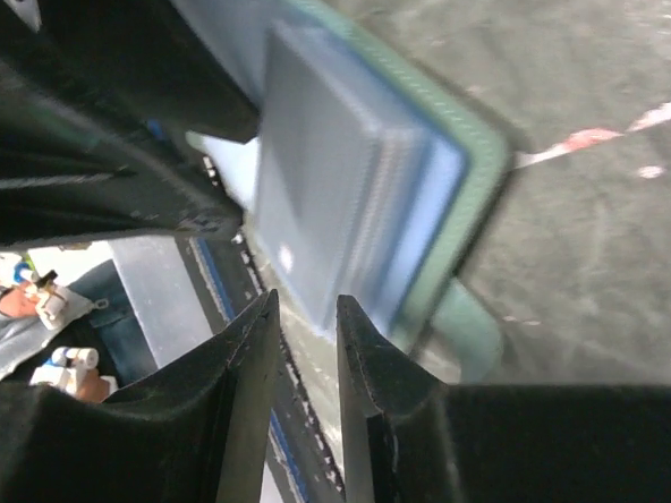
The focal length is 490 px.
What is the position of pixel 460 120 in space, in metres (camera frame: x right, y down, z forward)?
(0.028, -0.029, 0.110)

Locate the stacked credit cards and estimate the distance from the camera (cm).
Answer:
[340, 186], 13.5 cm

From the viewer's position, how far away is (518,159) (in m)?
0.105

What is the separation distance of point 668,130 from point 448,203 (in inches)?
1.83

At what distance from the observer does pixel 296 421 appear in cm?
29.1

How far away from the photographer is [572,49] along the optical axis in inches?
3.44

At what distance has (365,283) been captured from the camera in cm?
15.1

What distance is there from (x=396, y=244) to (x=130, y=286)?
1.970 ft

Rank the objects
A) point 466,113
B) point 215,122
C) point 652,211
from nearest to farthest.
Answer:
1. point 652,211
2. point 466,113
3. point 215,122

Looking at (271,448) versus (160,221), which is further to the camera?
(271,448)

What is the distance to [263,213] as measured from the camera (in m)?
0.185

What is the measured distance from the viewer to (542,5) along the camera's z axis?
3.49 inches

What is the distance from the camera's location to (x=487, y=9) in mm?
98

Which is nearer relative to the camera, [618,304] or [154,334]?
[618,304]

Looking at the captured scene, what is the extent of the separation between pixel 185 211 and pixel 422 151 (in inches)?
2.81

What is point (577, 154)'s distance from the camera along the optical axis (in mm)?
94

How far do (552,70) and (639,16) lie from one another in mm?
17

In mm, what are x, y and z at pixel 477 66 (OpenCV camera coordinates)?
(30, -40, 104)
